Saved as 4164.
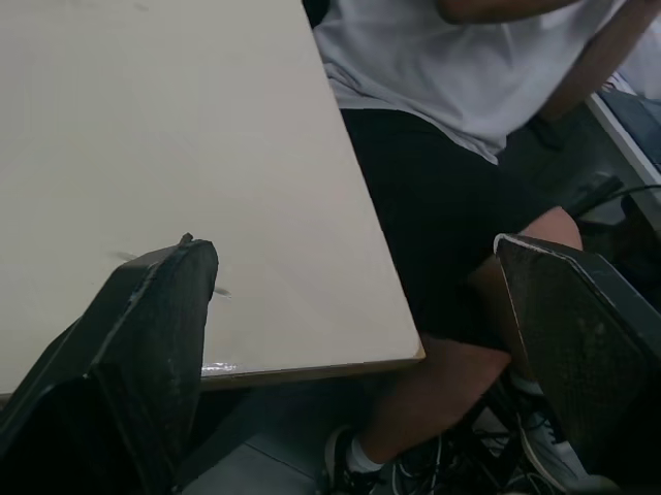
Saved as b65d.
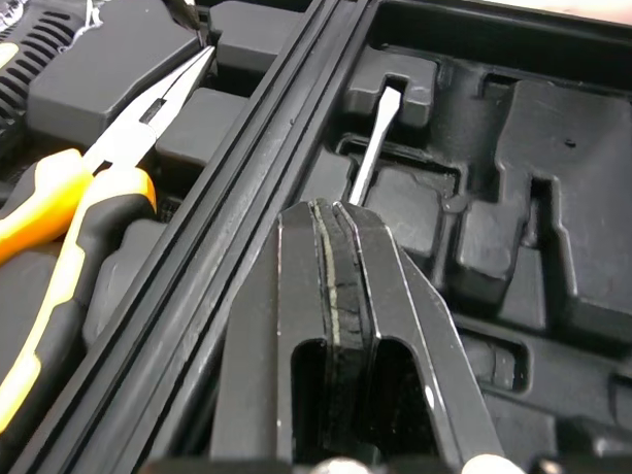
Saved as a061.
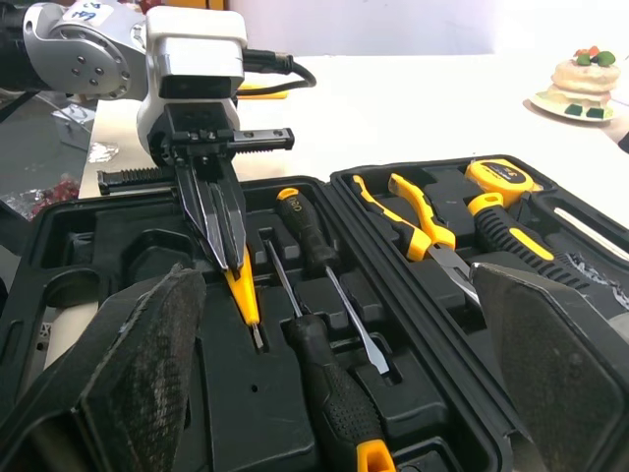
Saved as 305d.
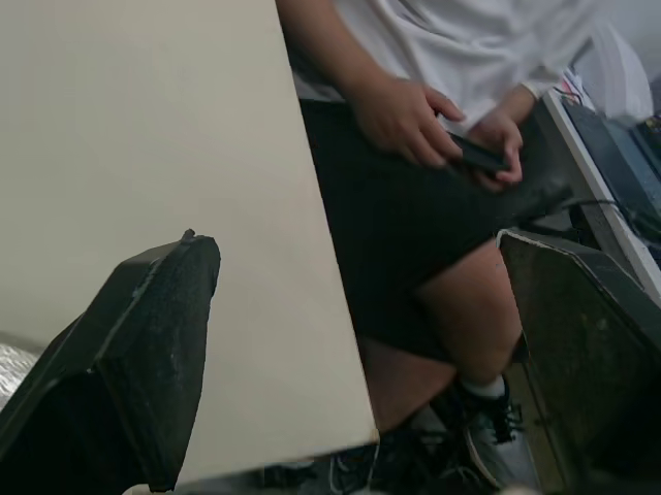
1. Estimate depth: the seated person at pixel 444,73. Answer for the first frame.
Roughly 25.4 in from the viewpoint.
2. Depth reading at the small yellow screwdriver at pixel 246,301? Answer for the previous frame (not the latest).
That's 8.0 in.
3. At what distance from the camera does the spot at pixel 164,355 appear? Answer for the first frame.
The spot at pixel 164,355 sits about 2.7 in away.
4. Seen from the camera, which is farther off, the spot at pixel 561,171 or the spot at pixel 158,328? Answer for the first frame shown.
The spot at pixel 561,171 is further.
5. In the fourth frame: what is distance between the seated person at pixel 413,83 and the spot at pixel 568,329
roughly 18.3 in
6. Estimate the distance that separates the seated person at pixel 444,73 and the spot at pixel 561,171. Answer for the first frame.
The distance is about 16.0 in.
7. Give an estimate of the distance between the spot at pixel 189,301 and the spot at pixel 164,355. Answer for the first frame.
0.6 in or so.
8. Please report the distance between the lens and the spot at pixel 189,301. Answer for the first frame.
Looks like 3.3 in.
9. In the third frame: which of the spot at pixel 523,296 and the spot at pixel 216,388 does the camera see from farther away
The spot at pixel 216,388 is further.
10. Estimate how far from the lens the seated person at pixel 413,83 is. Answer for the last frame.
About 19.0 in from the camera.
